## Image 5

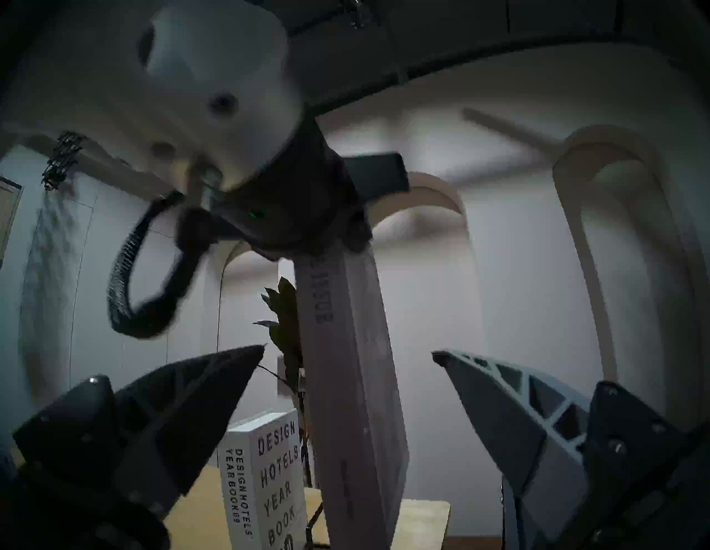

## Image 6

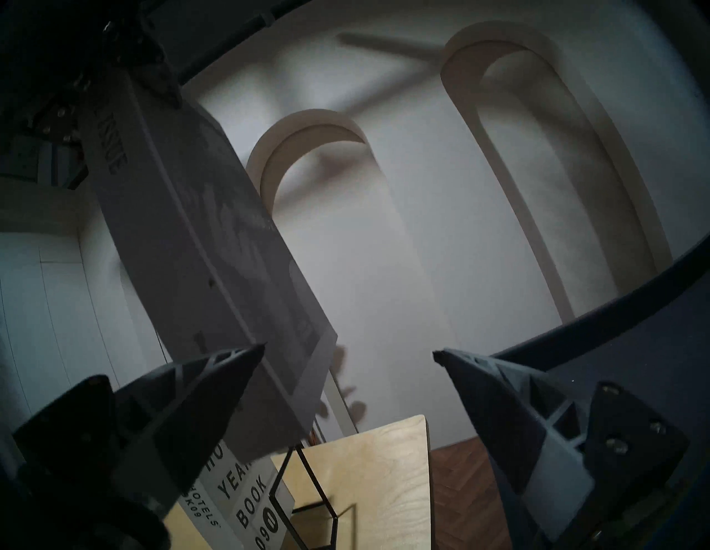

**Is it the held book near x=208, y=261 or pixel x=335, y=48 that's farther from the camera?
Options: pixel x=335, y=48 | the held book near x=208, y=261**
pixel x=335, y=48

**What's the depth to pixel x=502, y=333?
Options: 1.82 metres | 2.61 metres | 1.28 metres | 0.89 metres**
1.28 metres

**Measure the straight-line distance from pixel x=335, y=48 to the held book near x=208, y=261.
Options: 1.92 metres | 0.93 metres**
1.92 metres

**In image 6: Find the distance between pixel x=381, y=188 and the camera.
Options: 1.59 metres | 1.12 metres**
1.59 metres

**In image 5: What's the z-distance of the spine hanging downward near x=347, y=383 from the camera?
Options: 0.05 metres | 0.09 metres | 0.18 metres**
0.18 metres

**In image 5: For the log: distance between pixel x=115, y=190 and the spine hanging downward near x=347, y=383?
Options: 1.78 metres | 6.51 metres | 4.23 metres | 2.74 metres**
2.74 metres

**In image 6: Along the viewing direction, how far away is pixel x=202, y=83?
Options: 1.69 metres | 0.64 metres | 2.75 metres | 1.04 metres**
1.69 metres

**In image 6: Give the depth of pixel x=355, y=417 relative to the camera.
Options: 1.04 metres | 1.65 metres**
1.65 metres

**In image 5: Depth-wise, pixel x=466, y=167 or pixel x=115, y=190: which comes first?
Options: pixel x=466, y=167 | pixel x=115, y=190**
pixel x=466, y=167

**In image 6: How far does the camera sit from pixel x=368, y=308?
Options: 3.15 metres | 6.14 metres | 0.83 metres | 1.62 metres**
1.62 metres

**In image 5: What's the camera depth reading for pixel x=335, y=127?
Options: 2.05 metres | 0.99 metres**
2.05 metres

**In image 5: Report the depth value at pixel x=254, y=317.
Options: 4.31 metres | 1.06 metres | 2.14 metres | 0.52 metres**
2.14 metres

